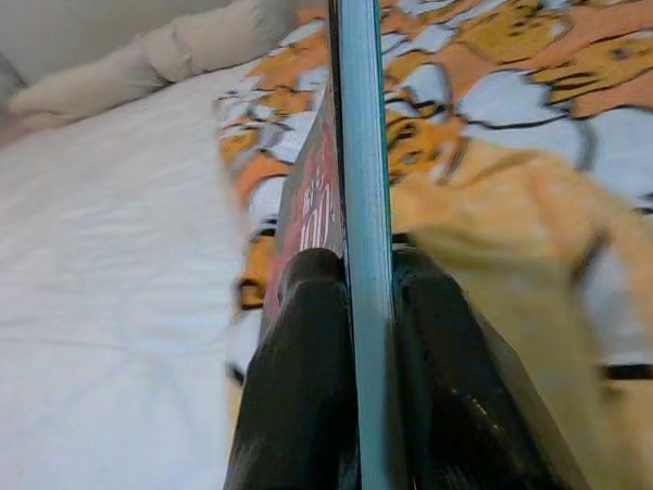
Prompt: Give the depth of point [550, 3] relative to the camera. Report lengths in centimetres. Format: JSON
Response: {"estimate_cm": 54.3}

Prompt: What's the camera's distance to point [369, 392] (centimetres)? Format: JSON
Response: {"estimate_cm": 7.0}

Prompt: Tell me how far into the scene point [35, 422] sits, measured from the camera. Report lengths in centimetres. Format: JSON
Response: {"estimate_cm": 29.4}

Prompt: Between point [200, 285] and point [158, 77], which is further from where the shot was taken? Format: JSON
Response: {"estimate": "point [158, 77]"}

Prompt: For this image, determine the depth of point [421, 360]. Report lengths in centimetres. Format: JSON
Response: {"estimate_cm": 6.3}

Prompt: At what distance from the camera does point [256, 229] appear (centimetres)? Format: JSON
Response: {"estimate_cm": 31.1}

